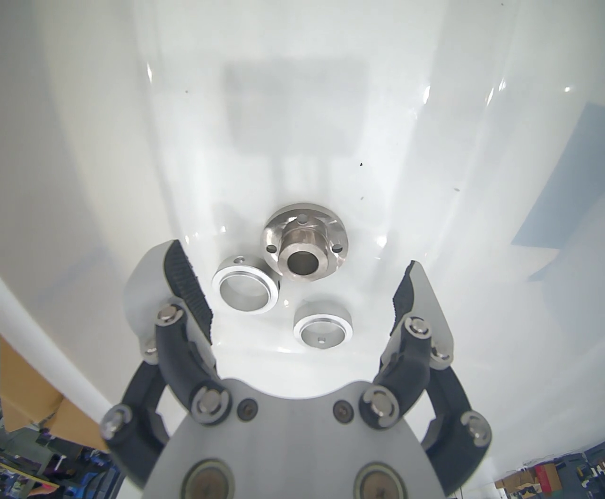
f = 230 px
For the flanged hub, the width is 2.1 in.
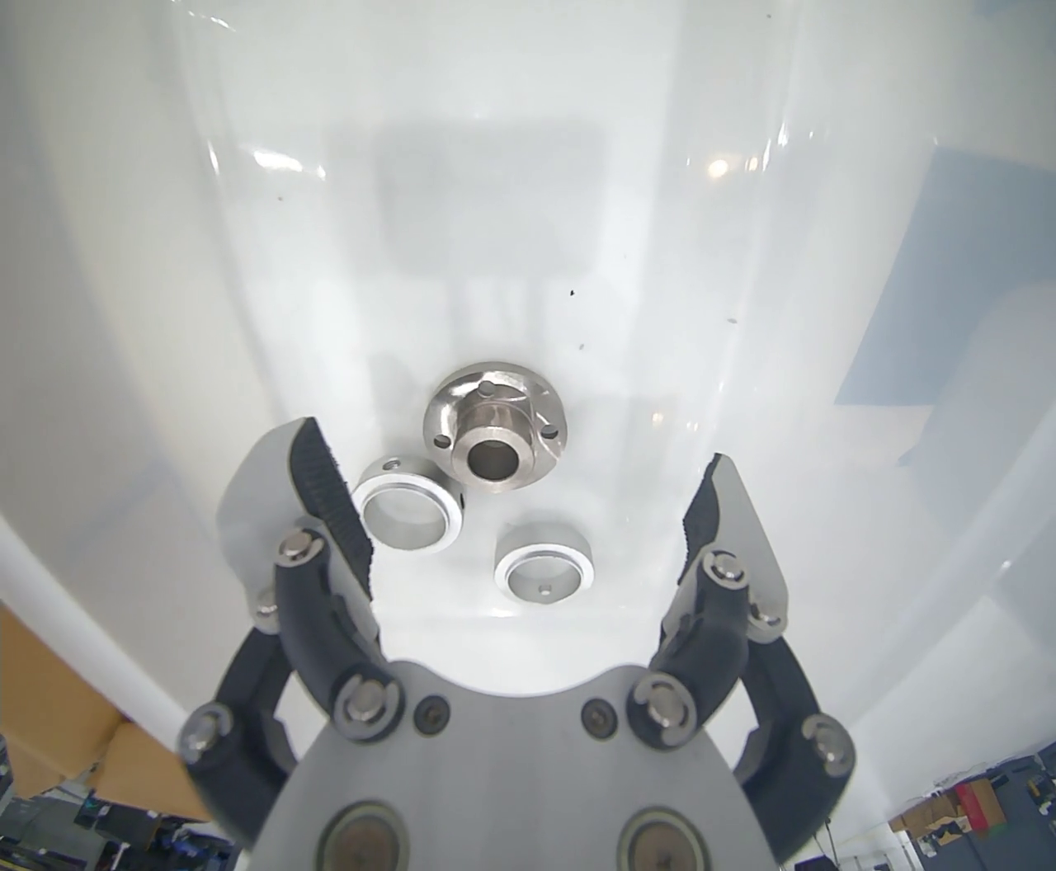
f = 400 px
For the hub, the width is 2.2 in.
